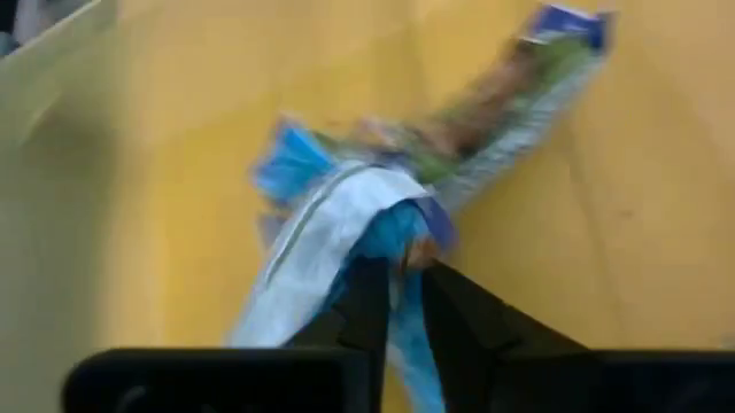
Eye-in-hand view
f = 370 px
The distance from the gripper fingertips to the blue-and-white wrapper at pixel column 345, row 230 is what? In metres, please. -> 0.022
